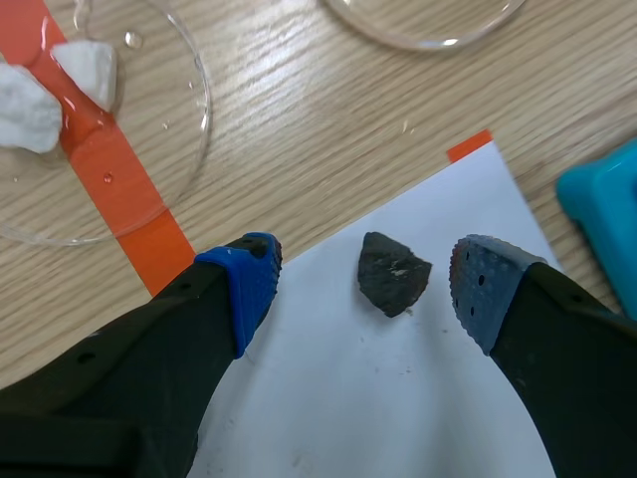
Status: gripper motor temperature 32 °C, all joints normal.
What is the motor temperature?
32 °C
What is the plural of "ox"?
Oxen
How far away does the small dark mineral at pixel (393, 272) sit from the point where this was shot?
Estimated at 12.8 cm.
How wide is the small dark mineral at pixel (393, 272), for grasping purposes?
Maybe 2.5 cm.
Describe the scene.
A gripper with blue-tipped fingers is poised over a small dark, rock-like piece on a white sheet. The sheet lies on a light wood-grain surface with strips of orange tape. Round clear dishes sit nearby, one with white lumps in it, and a teal object is at the right edge.
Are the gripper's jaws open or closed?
Open
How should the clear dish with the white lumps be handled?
Hold it gently by the rim and keep it level so the contents don't spill.
